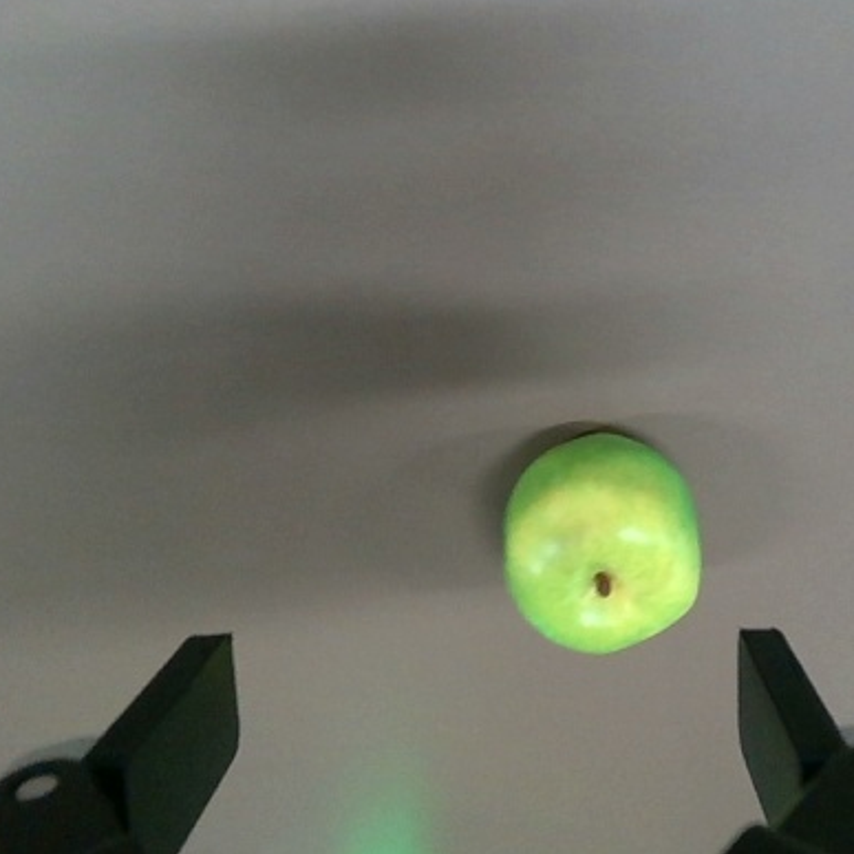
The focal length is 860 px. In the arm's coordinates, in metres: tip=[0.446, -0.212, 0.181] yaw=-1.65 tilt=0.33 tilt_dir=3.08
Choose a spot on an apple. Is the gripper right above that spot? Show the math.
Apple: pixel (599, 515)
Going straight down, the gripper lands at: (506, 283)
Gap right in the image ≈ 0.034 m
Gap up in the image ≈ -0.073 m
Image right, in the arm's axes = (cos(yaw), sin(yaw)) = (cos(-1.65), sin(-1.65)) = (-0.079, -0.997)
Image up, in the arm's axes = (-sin(yaw), cos(yaw)) = (0.997, -0.079)
Move = gap right × image right + gap up × image up = 0.034 × (-0.079, -0.997) + (-0.073) × (0.997, -0.079) = (-0.075, -0.028) m
Target = tip + move = (0.446, -0.212) + (-0.075, -0.028) = (0.371, -0.240) m
Length of the move = √((-0.075)² + (-0.028)²) = 0.080 m
Lined up (within 0.02 m)? 0.080 ≥ 0.02, so no
